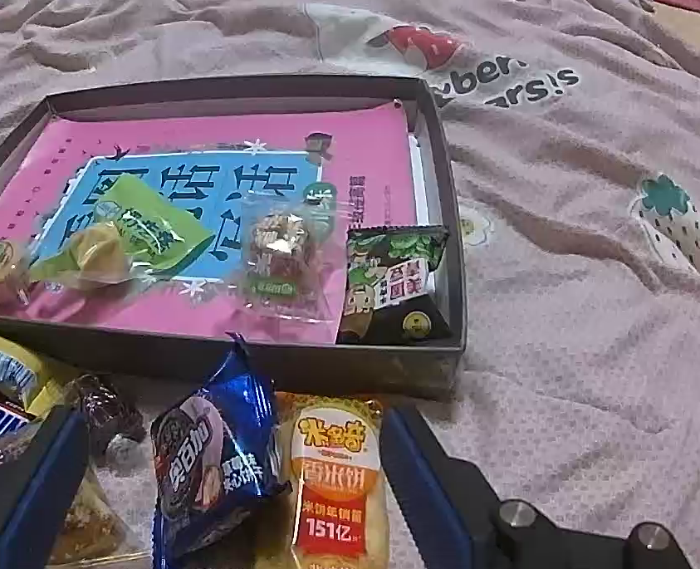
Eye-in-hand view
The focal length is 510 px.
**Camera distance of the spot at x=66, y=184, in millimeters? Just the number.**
305

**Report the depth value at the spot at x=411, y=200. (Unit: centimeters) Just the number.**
28.6

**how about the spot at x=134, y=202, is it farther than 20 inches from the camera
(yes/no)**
no

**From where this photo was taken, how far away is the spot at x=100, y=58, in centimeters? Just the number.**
43.4

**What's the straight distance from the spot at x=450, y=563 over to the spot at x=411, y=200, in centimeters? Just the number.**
22.9

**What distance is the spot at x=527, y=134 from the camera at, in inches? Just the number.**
12.2

